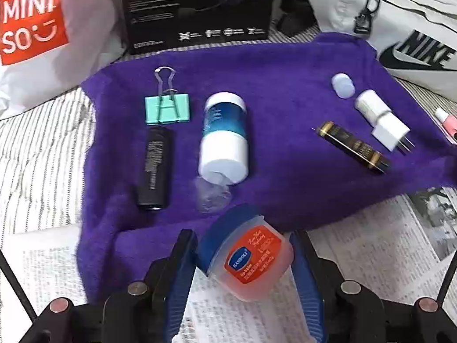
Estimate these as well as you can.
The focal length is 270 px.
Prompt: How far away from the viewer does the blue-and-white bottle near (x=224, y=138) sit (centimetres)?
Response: Approximately 20.0 centimetres

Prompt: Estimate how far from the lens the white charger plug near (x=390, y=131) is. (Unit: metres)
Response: Approximately 0.238 metres

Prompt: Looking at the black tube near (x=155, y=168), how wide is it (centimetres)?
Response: Approximately 2.3 centimetres

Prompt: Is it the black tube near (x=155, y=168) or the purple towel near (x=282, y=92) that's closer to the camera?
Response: The black tube

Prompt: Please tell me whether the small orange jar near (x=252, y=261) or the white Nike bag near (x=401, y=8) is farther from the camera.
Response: The white Nike bag

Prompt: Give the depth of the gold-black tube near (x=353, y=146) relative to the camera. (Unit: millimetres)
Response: Approximately 238 millimetres

